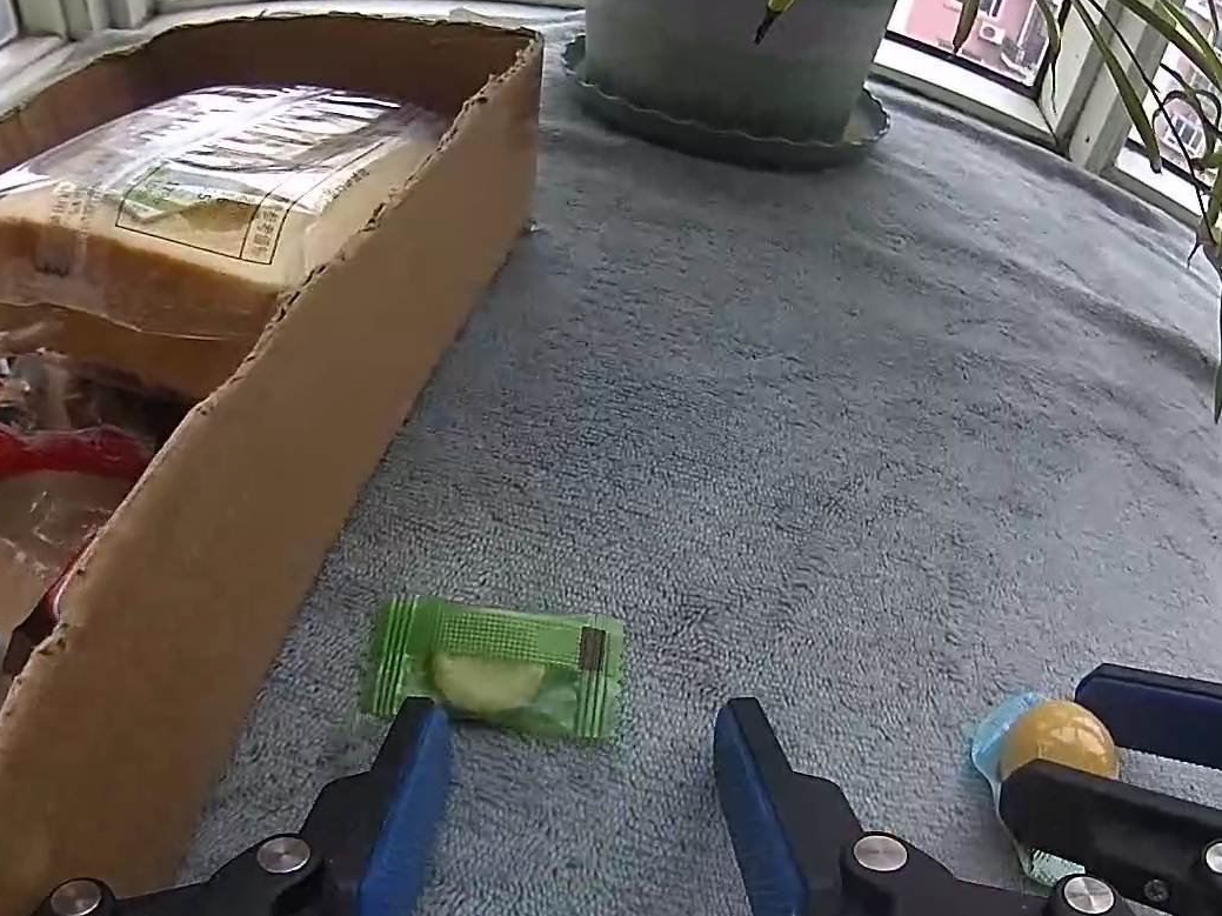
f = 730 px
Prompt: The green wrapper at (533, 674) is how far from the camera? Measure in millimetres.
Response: Approx. 129 mm

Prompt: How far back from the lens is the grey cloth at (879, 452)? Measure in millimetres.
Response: Approx. 170 mm

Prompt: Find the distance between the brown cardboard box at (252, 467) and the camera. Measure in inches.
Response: Approx. 3.7 in

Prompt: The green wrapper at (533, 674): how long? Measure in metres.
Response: Approx. 0.046 m

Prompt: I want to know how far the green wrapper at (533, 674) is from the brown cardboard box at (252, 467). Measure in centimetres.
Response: Approx. 6.2 cm

